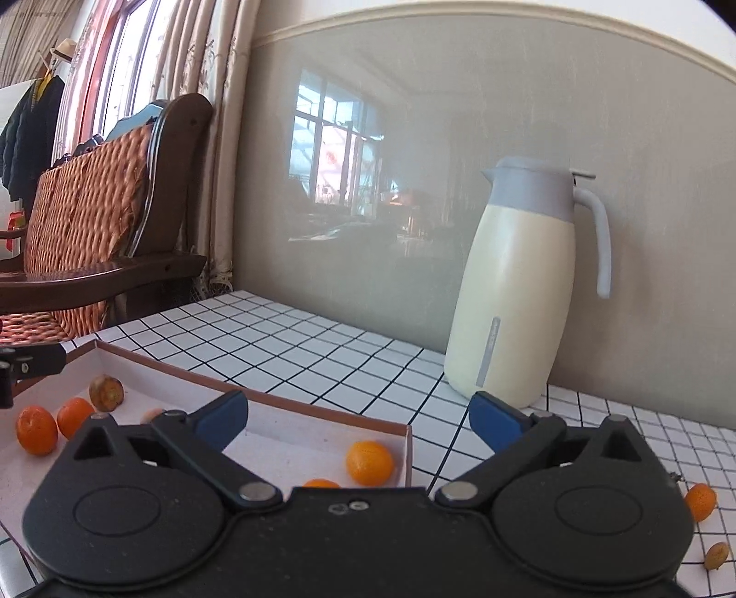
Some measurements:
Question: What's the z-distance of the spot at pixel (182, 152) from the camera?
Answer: About 56.4 cm from the camera.

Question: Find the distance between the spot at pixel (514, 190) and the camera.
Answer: I'd say 31.4 cm.

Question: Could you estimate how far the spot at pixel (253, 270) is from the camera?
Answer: About 69.5 cm.

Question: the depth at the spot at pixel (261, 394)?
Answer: Depth: 26.4 cm.

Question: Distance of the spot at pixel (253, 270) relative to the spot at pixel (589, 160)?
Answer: Straight line: 64.5 cm.

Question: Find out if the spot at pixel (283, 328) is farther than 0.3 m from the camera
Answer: Yes.

